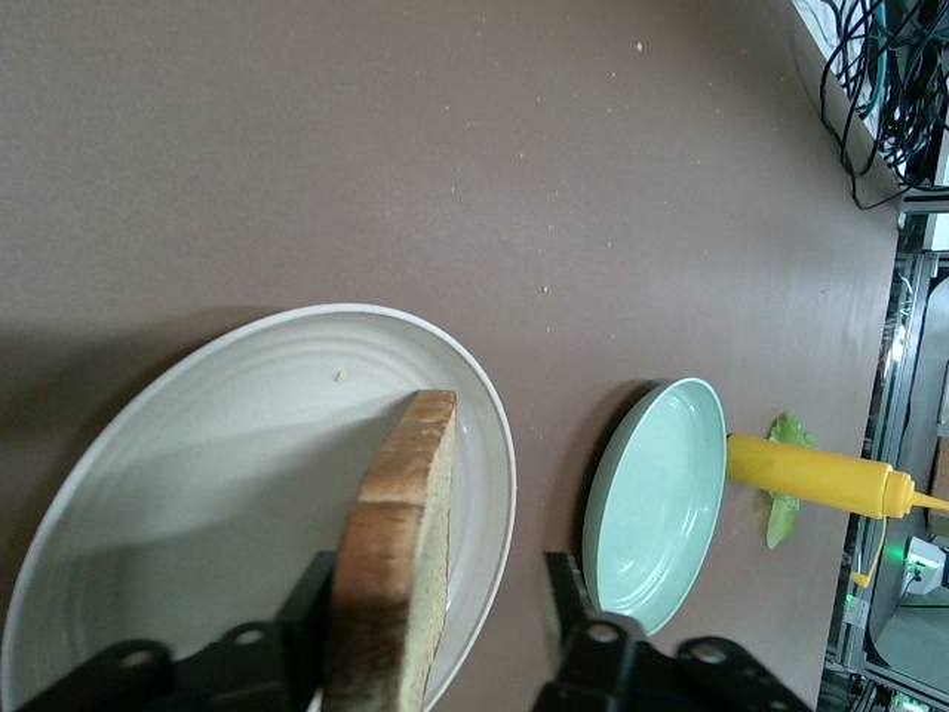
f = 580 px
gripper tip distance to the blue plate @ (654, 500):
34.2 centimeters
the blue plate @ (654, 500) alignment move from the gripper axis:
Right by 15.2 centimeters, down by 7.6 centimeters
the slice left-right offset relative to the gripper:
Left by 0.9 centimeters
